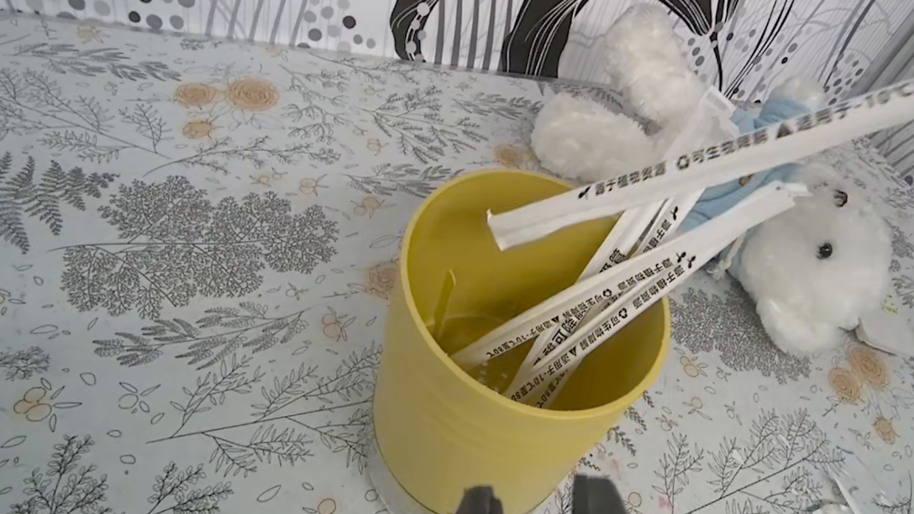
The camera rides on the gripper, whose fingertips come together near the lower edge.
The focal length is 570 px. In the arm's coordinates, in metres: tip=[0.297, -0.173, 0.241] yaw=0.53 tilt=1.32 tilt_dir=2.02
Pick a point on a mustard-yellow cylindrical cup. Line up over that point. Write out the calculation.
Mustard-yellow cylindrical cup: pixel (480, 416)
Going straight down, the gripper lands: below the image
Offset right in the image ≈ 0.013 m
Offset up in the image ≈ 0.061 m
Image right, in the arm's axes = (cos(yaw), sin(yaw)) = (cos(0.53), sin(0.53)) = (0.863, 0.506)
Image up, in the arm's axes = (-sin(yaw), cos(yaw)) = (-0.506, 0.863)
Move = offset right * image right + offset up * image up = 0.013 * (0.863, 0.506) + 0.061 * (-0.506, 0.863) = (-0.020, 0.059) m
Goal = tip + move = (0.297, -0.173) + (-0.020, 0.059) = (0.277, -0.114) m
Distance to move = sqrt((-0.020)^2 + 0.059^2) = 0.062 m
Lined up before the move (within 0.02 m)? 0.062 >= 0.02, so no
